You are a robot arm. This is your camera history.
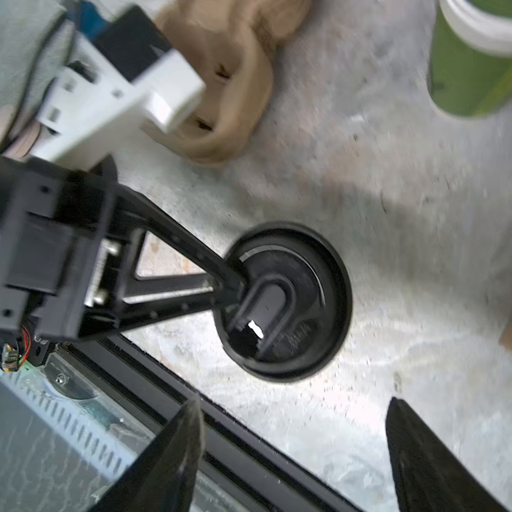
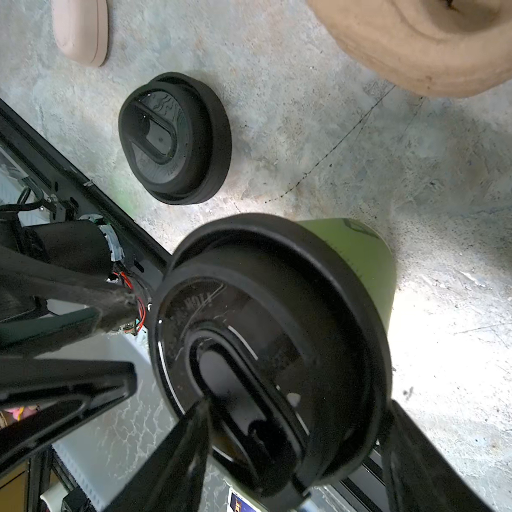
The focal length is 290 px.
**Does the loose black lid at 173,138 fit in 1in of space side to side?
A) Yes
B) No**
B

